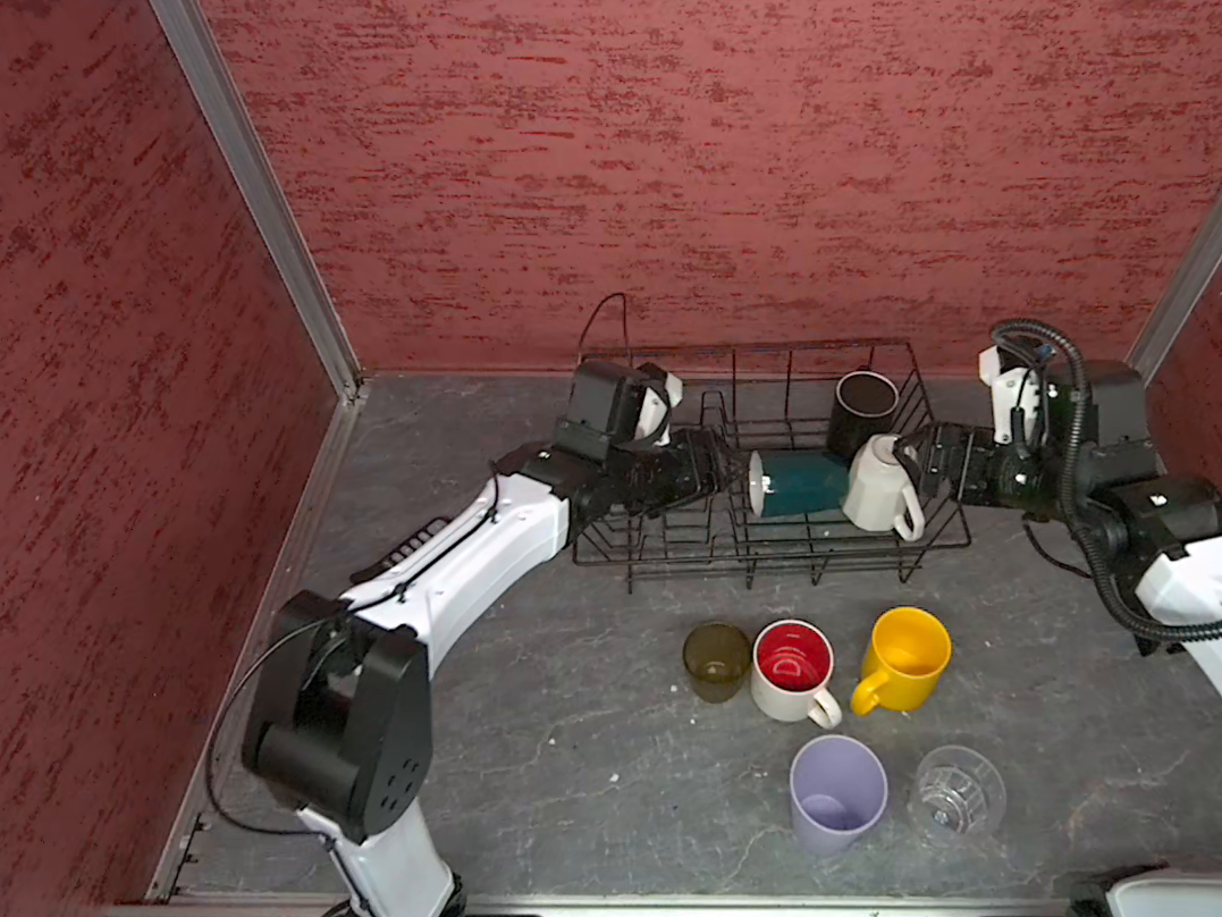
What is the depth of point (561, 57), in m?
0.90
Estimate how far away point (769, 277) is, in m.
1.13
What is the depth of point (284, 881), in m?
0.80
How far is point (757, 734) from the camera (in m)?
0.90
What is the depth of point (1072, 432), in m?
0.58
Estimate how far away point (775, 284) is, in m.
1.14
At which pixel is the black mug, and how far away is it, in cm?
(859, 396), 105.3 cm
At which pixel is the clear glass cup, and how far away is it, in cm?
(958, 793), 84.9 cm
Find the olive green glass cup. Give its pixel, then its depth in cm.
(714, 654), 87.8 cm
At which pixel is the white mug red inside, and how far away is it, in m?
(792, 663), 0.935 m
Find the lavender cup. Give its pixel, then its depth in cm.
(840, 787), 77.5 cm
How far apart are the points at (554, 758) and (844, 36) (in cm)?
83.2
